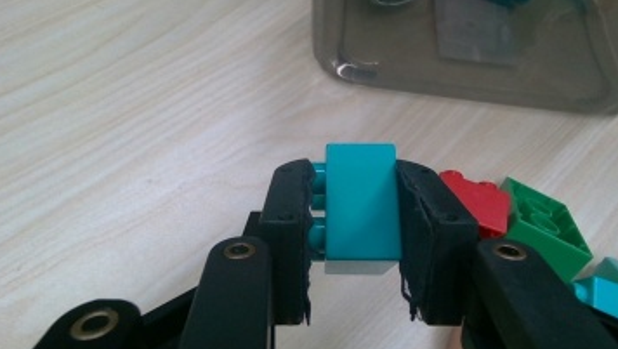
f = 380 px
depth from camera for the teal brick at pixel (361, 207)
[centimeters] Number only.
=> 9.9
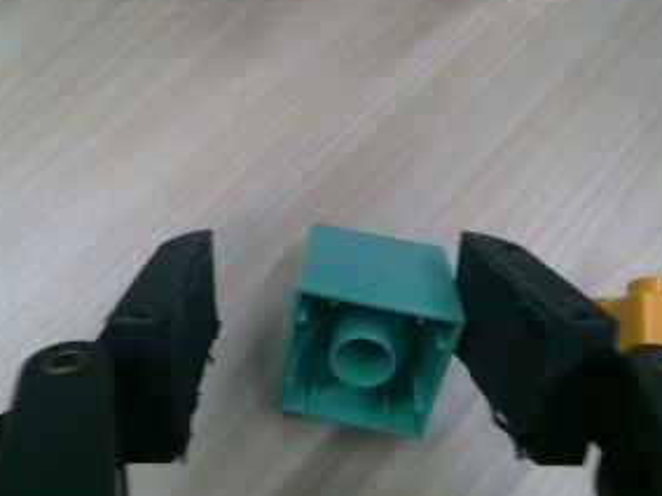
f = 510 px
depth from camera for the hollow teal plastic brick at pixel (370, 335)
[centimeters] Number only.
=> 8.4
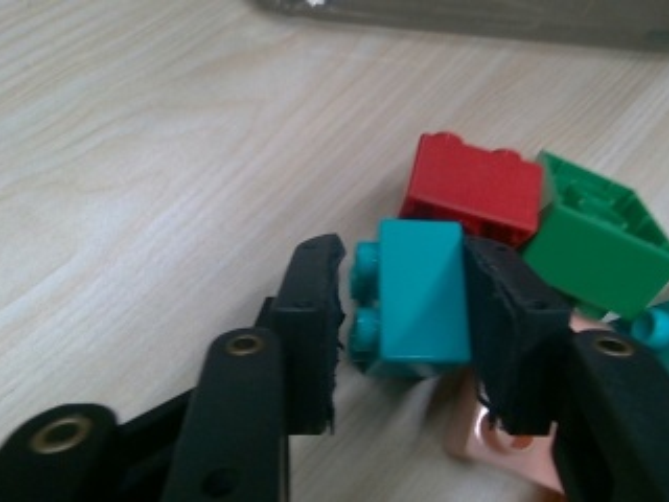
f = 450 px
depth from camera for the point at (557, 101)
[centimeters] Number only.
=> 15.6
